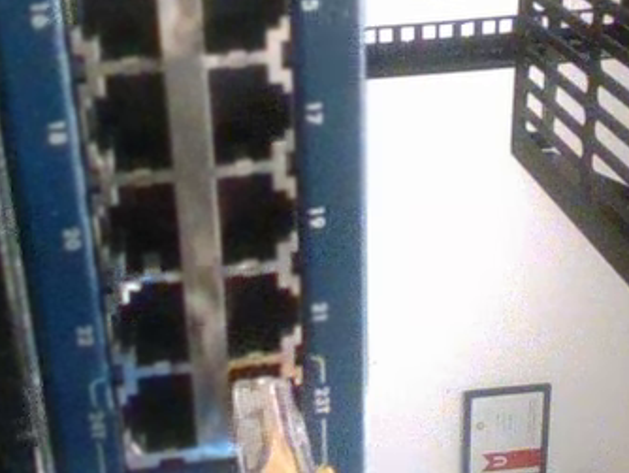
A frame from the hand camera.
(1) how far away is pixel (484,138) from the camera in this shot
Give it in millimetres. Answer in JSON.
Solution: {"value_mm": 4434}
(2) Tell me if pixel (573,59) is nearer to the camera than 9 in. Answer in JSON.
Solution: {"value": false}
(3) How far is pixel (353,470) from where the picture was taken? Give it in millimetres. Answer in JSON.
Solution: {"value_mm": 166}
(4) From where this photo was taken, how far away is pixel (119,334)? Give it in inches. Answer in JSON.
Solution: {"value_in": 6.0}
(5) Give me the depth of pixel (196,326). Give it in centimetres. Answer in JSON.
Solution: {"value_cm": 15.3}
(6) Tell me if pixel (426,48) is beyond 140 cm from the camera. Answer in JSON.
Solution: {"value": false}
